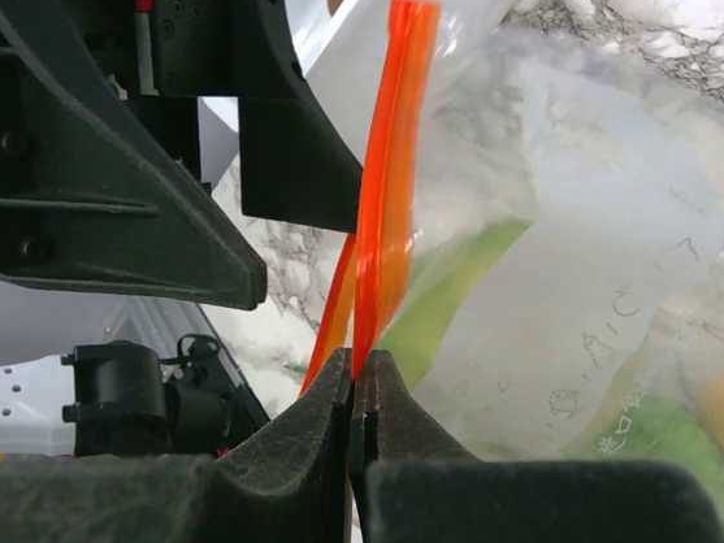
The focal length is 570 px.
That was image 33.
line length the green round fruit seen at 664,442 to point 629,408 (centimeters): 2.5
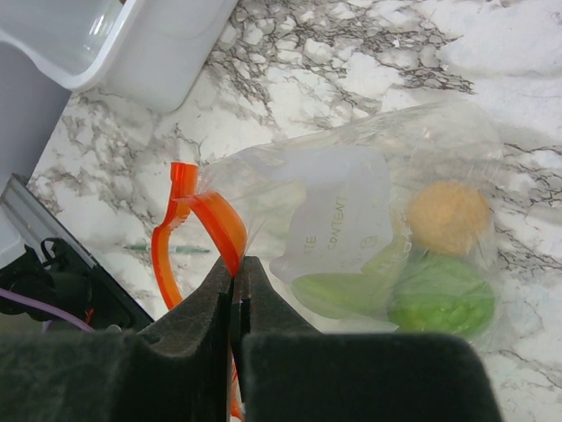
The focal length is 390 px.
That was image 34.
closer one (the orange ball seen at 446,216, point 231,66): orange ball seen at 446,216
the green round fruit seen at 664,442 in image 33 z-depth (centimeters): 29.9
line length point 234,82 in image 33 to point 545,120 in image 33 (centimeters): 25.9
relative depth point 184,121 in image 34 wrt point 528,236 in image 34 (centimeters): 17.9
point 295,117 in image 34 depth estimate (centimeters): 42.6
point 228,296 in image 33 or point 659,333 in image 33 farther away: point 659,333 in image 33
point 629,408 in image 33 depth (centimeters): 31.5
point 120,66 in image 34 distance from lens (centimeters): 38.5
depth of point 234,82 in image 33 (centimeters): 24.0
